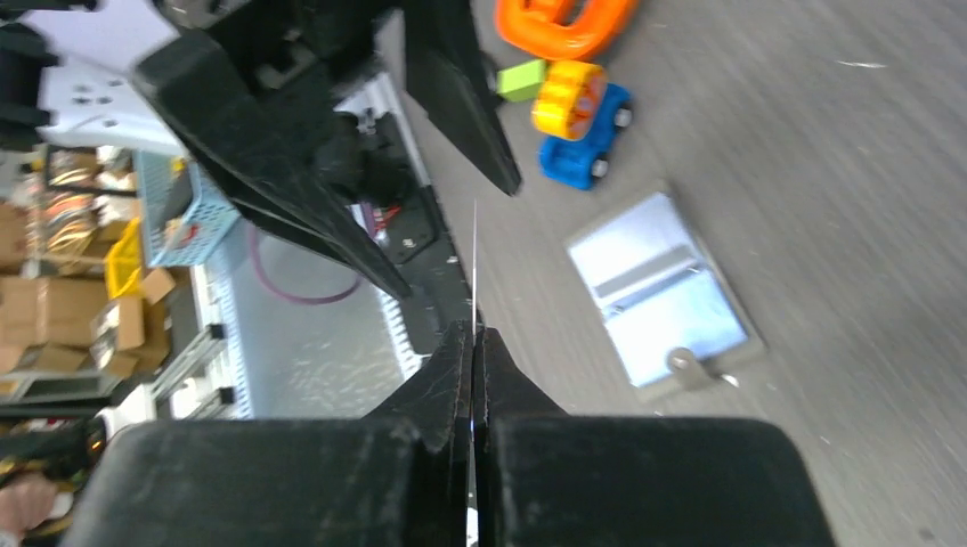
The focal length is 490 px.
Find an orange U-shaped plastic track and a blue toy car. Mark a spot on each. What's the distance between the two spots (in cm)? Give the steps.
Orange U-shaped plastic track: at (588, 37), depth ≈ 44.7 cm
Blue toy car: at (573, 160), depth ≈ 44.9 cm
Gap in the image plane ≈ 11.3 cm
Depth gap = 44.9 − 44.7 = 0.2 cm
Straight-line distance = √(gap in the image plane² + depth gap²) = √(11.3² + 0.2²) = 11.3 cm
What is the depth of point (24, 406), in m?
3.135
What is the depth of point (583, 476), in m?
0.032
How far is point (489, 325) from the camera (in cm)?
51.6
